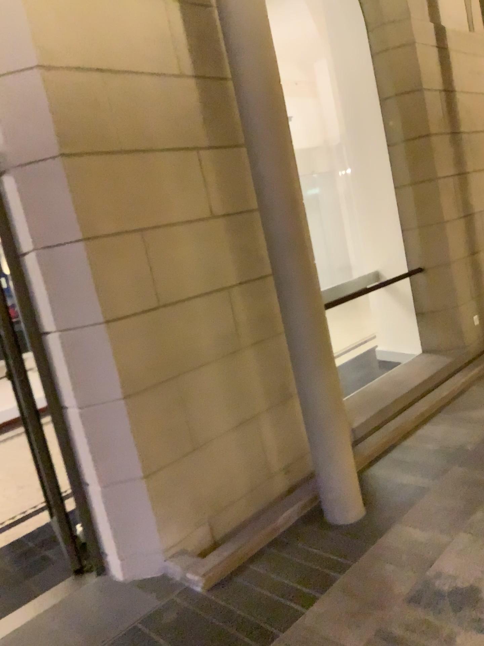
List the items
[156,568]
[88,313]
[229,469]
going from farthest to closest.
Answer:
[229,469]
[156,568]
[88,313]

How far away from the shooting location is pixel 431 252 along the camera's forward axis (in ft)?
16.3

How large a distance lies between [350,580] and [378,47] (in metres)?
4.30

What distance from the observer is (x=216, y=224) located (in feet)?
10.2

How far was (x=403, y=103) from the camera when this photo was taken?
15.7ft

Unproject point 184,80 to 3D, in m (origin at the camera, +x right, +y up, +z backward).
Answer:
(-0.31, 1.29, -2.97)

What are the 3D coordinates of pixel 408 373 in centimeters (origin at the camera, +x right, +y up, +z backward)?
(145, -50, -468)

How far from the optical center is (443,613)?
208 centimetres

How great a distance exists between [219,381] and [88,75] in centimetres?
169

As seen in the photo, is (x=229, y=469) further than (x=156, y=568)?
Yes

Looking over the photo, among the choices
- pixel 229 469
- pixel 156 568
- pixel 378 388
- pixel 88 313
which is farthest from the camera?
pixel 378 388

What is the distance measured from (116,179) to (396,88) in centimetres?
320

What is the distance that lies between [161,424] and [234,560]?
75 cm

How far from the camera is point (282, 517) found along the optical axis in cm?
292

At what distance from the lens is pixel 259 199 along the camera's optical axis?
2.61 metres

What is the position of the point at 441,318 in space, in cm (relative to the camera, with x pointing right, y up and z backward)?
(185, -2, -500)

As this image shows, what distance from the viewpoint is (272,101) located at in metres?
2.57

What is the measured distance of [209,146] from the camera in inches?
121

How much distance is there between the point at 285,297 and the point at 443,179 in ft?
9.57

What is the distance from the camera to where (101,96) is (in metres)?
2.60

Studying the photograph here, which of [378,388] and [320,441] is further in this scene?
[378,388]

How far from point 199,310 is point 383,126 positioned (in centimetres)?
299

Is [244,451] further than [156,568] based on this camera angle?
Yes
